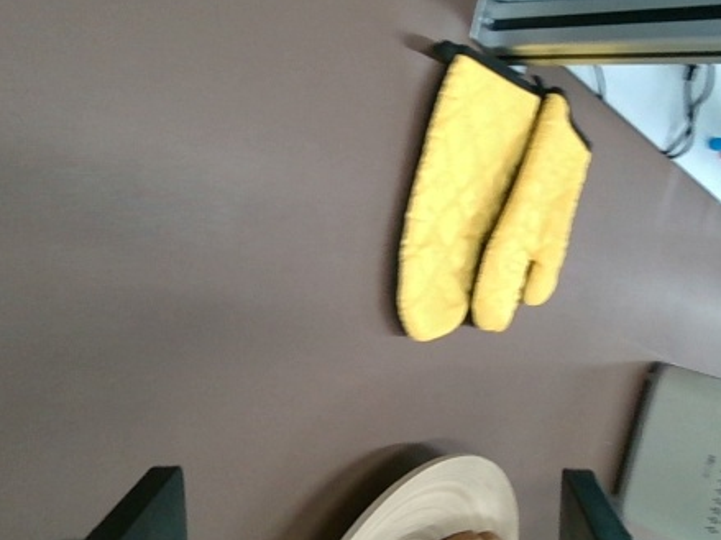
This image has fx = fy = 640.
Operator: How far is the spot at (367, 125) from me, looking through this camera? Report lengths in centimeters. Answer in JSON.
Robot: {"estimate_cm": 45.3}
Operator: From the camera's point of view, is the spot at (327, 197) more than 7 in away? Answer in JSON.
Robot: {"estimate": true}
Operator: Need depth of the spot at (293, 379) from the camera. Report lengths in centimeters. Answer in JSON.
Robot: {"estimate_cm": 45.0}
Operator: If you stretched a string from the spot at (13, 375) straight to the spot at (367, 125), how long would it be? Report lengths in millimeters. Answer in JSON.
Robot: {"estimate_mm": 265}
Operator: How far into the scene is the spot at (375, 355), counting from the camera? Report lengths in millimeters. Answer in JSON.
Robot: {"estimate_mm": 505}
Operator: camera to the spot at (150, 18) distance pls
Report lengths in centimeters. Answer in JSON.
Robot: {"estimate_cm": 33.5}
